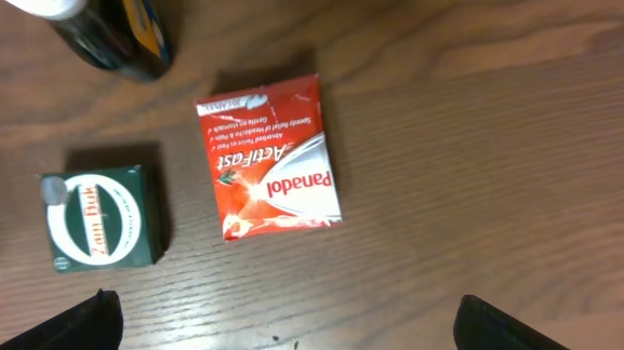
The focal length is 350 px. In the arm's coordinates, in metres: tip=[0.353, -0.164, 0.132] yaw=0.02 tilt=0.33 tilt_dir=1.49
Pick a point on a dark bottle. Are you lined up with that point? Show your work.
Dark bottle: pixel (109, 28)
Where the gripper would land: (282, 233)
Gap right in the image ≈ -0.076 m
Gap up in the image ≈ 0.101 m
Image right, in the arm's axes = (cos(yaw), sin(yaw)) = (cos(0.02), sin(0.02)) = (1.000, 0.020)
Image up, in the arm's axes = (-sin(yaw), cos(yaw)) = (-0.020, 1.000)
Move = gap right × image right + gap up × image up = -0.076 × (1.000, 0.020) + 0.101 × (-0.020, 1.000) = (-0.078, 0.099) m
Target = tip + move = (0.353, -0.164) + (-0.078, 0.099) = (0.275, -0.065) m
Length of the move = √((-0.078)² + 0.099²) = 0.126 m
Lined up (within 0.02 m)? 0.126 ≥ 0.02, so no
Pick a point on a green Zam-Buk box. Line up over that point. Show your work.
Green Zam-Buk box: pixel (100, 200)
Where the gripper would land: (282, 233)
Gap right in the image ≈ -0.109 m
Gap up in the image ≈ 0.019 m
Image right, in the arm's axes = (cos(yaw), sin(yaw)) = (cos(0.02), sin(0.02)) = (1.000, 0.020)
Image up, in the arm's axes = (-sin(yaw), cos(yaw)) = (-0.020, 1.000)
Move = gap right × image right + gap up × image up = -0.109 × (1.000, 0.020) + 0.019 × (-0.020, 1.000) = (-0.109, 0.017) m
Target = tip + move = (0.353, -0.164) + (-0.109, 0.017) = (0.244, -0.147) m
Length of the move = √((-0.109)² + 0.017²) = 0.110 m
Lined up to begin with (within 0.02 m)? 0.110 ≥ 0.02, so no
